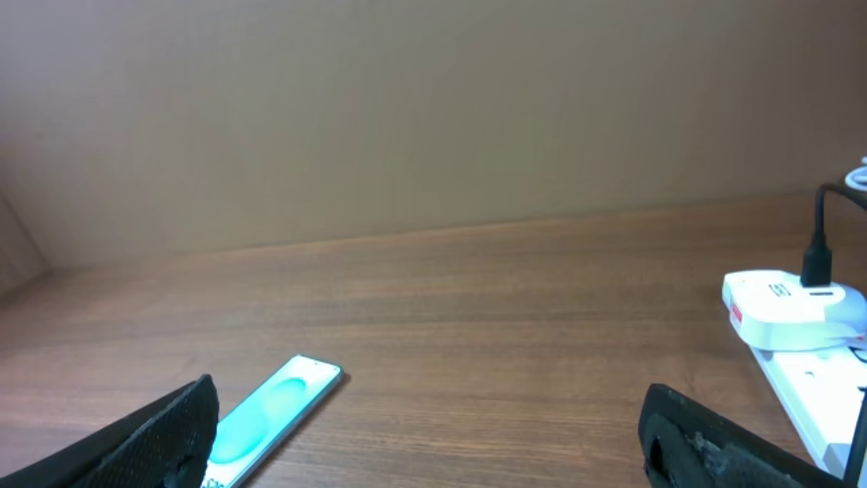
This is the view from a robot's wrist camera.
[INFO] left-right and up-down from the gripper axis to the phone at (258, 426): left: 5.5 in and down: 8.3 in
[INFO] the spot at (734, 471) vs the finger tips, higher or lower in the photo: lower
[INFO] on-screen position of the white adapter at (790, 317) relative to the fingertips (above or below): above
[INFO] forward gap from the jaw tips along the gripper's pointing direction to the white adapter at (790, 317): 6.4 in
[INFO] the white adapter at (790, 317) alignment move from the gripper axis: right: 9.0 in and down: 3.4 in
